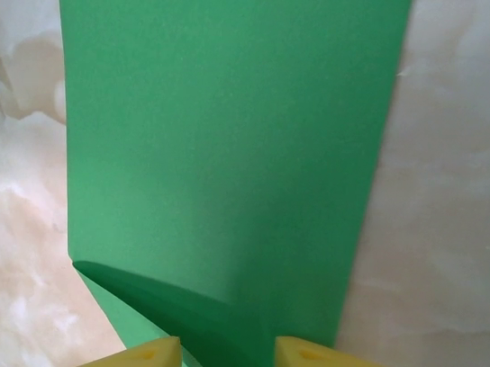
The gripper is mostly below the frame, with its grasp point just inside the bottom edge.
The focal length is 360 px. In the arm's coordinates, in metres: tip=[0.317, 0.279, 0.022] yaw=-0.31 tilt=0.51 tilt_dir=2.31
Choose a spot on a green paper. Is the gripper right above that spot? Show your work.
Green paper: pixel (227, 119)
Where the gripper would land: (242, 337)
Error right in the picture ≈ -0.003 m
Error up in the picture ≈ 0.060 m
Picture right, in the arm's axes = (cos(yaw), sin(yaw)) = (cos(-0.31), sin(-0.31)) = (0.952, -0.305)
Picture up, in the arm's axes = (-sin(yaw), cos(yaw)) = (0.305, 0.952)
Move = error right * picture right + error up * picture up = -0.003 * (0.952, -0.305) + 0.060 * (0.305, 0.952) = (0.015, 0.058) m
Target = tip + move = (0.317, 0.279) + (0.015, 0.058) = (0.332, 0.337) m
Distance to move = sqrt(0.015^2 + 0.058^2) = 0.060 m
Lined up (within 0.02 m)? 0.060 >= 0.02, so no
